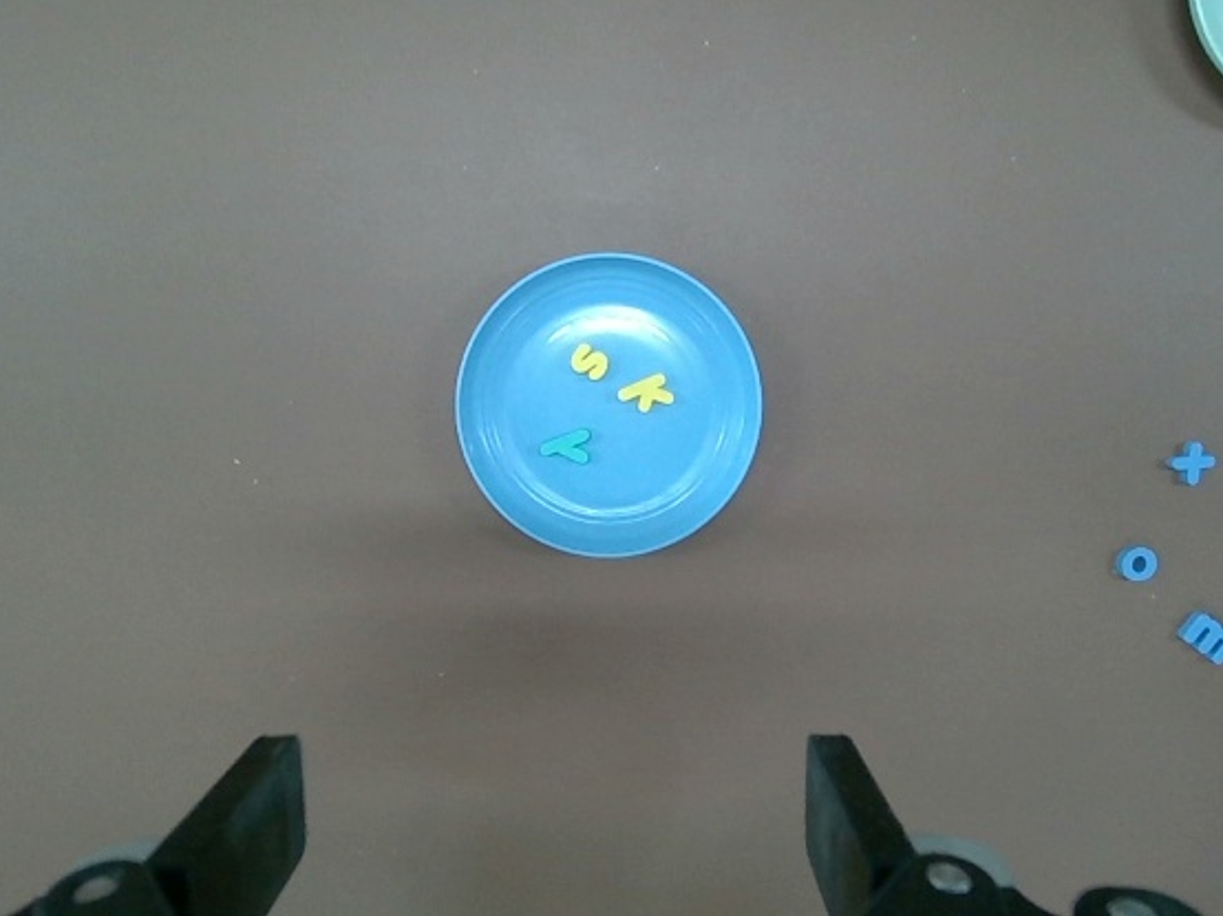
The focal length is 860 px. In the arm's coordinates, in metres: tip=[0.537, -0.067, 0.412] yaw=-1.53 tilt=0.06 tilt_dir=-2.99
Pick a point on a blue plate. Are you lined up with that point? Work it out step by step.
Blue plate: at (608, 378)
Where the gripper would land: (592, 431)
Error right in the image ≈ 0.011 m
Error up in the image ≈ 0.035 m
Image right, in the arm's axes = (cos(yaw), sin(yaw)) = (cos(-1.53), sin(-1.53)) = (0.041, -0.999)
Image up, in the arm's axes = (-sin(yaw), cos(yaw)) = (0.999, 0.041)
Move = error right × image right + error up × image up = 0.011 × (0.041, -0.999) + 0.035 × (0.999, 0.041) = (0.035, -0.010) m
Target = tip + move = (0.537, -0.067) + (0.035, -0.010) = (0.572, -0.077) m
Length of the move = √(0.035² + (-0.010)²) = 0.036 m
Lined up (within 0.02 m)? 0.036 ≥ 0.02, so no
